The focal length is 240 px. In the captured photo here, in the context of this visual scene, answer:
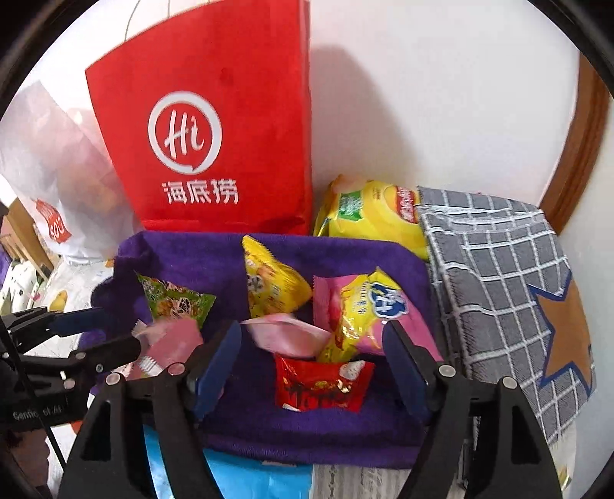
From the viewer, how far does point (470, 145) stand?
0.26m

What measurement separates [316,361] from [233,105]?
20.6 centimetres

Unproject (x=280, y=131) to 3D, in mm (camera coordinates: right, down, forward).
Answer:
(-25, -101, 164)

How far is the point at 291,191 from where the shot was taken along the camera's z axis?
20.7 centimetres

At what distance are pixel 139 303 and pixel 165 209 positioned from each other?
116mm

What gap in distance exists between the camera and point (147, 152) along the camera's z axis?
0.18m

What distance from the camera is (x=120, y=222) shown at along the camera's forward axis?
247 millimetres

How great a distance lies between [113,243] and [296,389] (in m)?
0.32

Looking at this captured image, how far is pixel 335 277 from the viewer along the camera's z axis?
0.24 metres

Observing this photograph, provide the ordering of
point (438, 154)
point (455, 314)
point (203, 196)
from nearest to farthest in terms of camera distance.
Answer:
point (455, 314), point (203, 196), point (438, 154)

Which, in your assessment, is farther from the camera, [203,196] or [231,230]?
[231,230]

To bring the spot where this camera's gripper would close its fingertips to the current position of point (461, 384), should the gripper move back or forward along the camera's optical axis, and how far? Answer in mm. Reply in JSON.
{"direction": "back", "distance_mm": 68}

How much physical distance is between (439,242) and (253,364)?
206 millimetres

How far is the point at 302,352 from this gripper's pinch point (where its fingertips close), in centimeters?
4.2

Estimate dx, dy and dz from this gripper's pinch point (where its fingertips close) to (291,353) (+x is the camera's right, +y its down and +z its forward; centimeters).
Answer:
(-1.6, 2.8, 2.8)

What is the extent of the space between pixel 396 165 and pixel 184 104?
27.7cm

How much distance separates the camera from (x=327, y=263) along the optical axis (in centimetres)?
24.8

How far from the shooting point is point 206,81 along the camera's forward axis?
129mm

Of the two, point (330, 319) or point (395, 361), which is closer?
point (395, 361)

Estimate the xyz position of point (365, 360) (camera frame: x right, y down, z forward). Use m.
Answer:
(0.041, 0.076, 0.167)

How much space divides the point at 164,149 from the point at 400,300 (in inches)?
9.82

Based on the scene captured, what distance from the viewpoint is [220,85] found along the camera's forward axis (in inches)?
5.21

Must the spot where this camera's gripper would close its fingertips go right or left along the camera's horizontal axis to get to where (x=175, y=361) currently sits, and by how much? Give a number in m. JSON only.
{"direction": "left", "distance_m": 0.087}

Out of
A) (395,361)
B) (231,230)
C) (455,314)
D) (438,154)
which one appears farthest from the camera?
(438,154)

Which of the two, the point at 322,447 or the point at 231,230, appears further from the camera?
the point at 231,230

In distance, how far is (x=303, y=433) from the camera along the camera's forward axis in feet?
0.50

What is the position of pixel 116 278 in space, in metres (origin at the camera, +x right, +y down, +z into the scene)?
(-0.214, 0.019, 0.193)
